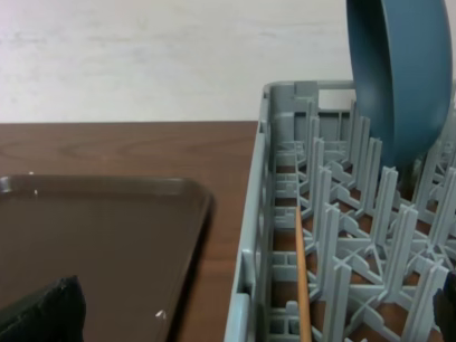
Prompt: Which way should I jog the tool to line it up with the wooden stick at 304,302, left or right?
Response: Right.

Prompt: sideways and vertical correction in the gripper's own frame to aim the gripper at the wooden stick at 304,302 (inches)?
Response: Right: 1 inch, down: 5 inches.

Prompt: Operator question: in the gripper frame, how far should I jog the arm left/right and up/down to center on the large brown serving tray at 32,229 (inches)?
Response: Left: 9 inches, down: 6 inches.

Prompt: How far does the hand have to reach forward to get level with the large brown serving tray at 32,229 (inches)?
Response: 10 inches.

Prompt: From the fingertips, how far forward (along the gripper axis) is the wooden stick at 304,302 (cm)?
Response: 13 centimeters.

